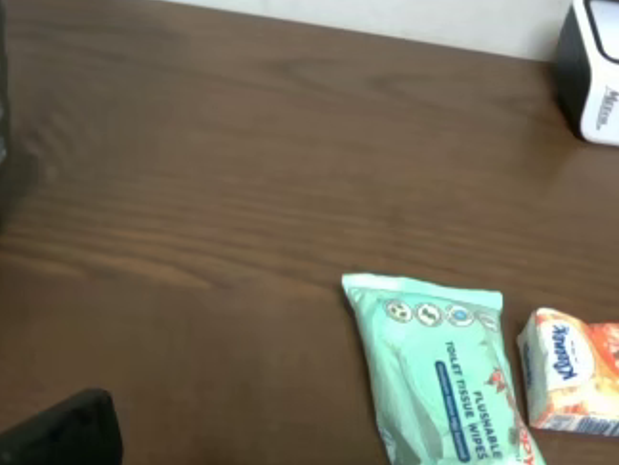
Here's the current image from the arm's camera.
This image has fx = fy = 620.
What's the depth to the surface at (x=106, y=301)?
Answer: About 31.6 centimeters from the camera.
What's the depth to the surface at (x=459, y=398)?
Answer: About 25.3 centimeters from the camera.
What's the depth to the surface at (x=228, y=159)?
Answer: About 41.0 centimeters from the camera.
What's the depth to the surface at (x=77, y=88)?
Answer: About 45.4 centimeters from the camera.
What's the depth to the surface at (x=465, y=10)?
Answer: About 56.6 centimeters from the camera.
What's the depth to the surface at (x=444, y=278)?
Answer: About 34.5 centimeters from the camera.
